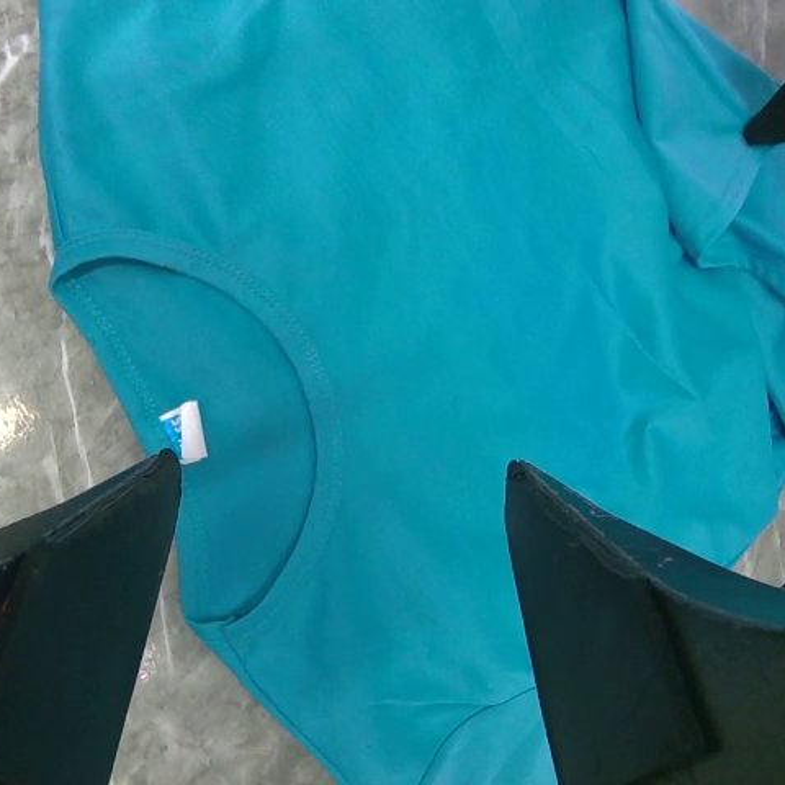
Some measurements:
[request] Which gripper side, left or right, should face away from the white tag near [183, 429] for a sideways push, as the camera sees it?
[reply] right
[request] If the left side of the image is trimmed away right up to the gripper, is the white tag near [183, 429] removed?
[reply] yes
